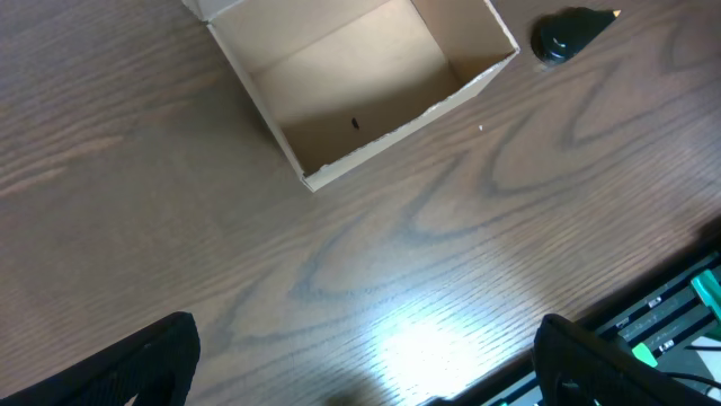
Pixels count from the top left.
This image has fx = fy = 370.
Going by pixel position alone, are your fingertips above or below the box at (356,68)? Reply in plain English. In the 2D image, the fingertips are below the box at (356,68).
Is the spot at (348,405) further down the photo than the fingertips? Yes.
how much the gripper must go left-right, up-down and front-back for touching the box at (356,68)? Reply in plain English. Travel 0.6 cm left, 3.3 cm up and 32.0 cm forward.
